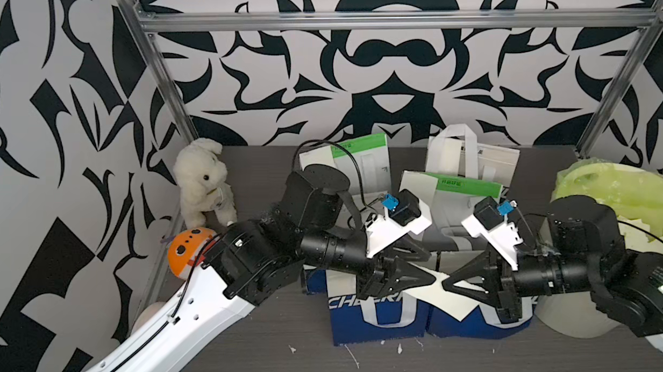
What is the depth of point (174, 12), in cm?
95.9
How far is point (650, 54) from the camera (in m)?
1.01
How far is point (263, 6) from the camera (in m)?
0.96
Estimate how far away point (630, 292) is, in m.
0.42
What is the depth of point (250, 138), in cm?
125.4
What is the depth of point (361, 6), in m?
0.96
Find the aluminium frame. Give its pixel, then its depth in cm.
(649, 17), 95.9 cm
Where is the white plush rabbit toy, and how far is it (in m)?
(202, 174), 0.929 m
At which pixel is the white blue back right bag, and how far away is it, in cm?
(453, 150), 89.4 cm
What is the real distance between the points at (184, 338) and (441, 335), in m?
0.58
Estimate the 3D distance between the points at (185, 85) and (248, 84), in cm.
17.2
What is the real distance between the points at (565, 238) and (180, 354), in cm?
43.2
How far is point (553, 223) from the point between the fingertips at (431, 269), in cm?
17.3
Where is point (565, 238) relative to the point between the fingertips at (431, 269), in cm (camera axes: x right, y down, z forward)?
14.1, -5.4, -9.4
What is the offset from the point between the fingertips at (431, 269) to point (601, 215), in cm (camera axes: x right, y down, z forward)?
16.8, -8.2, -12.0
